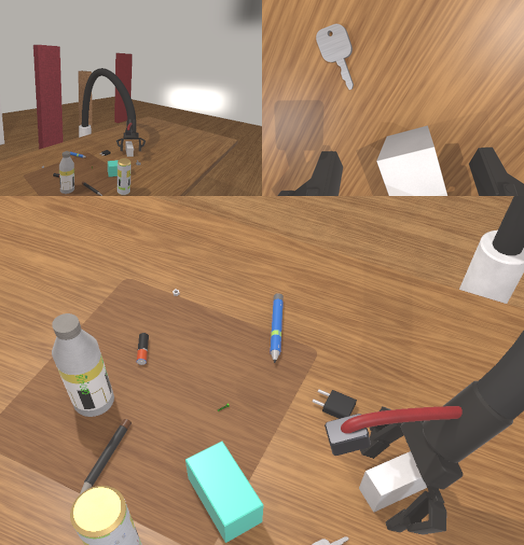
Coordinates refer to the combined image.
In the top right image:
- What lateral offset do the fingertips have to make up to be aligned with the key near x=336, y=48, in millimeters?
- left by 50 mm
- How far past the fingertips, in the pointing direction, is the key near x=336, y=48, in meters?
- 0.068 m
